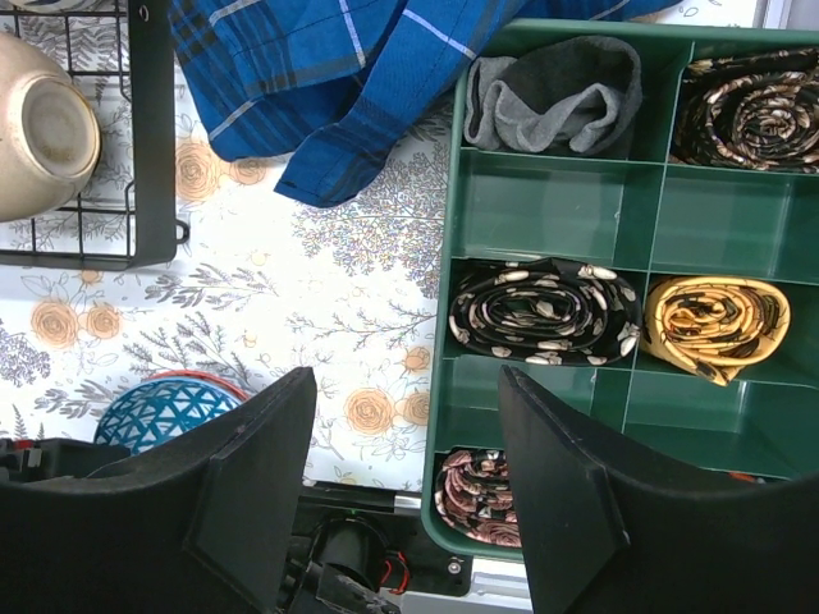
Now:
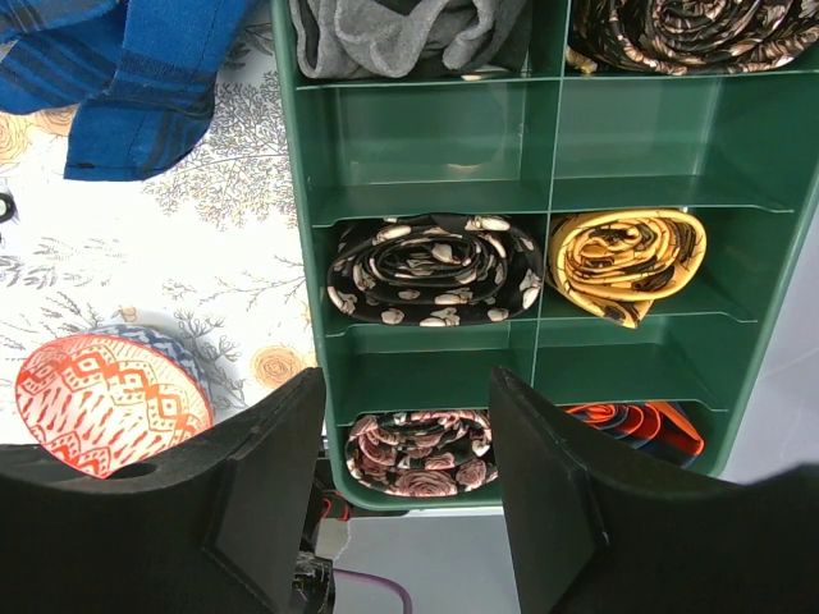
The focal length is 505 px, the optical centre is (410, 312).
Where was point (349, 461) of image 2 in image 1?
[438, 493]
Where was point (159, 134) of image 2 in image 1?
[345, 172]
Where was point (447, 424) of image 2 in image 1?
hidden
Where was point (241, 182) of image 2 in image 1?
[376, 236]
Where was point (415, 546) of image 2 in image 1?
out of view
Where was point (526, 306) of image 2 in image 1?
[624, 353]
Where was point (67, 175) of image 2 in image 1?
[276, 189]
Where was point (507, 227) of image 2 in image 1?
[614, 276]
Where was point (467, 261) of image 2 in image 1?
[567, 317]
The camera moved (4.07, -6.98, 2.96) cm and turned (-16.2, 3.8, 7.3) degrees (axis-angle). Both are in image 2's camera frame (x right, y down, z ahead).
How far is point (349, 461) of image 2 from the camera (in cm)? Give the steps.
Same point in image 1: (438, 493)
Lens distortion: small
Without the rotation = (438, 493) rotated by (16.2, -3.8, -7.3) degrees = (416, 341)
Disparity in y = 341 - 461 = -120 px
Pixels from centre = 341 - 312 = 29 px
Depth = (focal length * move down - pixels from centre * move ahead) / disparity = (505 * (-6.98) - 29 * 2.96) / (-120) = (-3524.9 - 85.84) / (-120) = -3610.74 / (-120) = 30.1 cm
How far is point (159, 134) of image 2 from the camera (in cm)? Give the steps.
Same point in image 1: (345, 172)
Lens distortion: small
Without the rotation = (345, 172) rotated by (16.2, -3.8, -7.3) degrees = (270, 11)
Disparity in y = 11 - 134 = -123 px
Pixels from centre = 11 - 312 = -301 px
Depth = (focal length * move down - pixels from centre * move ahead) / disparity = (505 * (-6.98) - (-301) * 2.96) / (-123) = (-3524.9 - (-890.96)) / (-123) = -2633.94 / (-123) = 21.4 cm
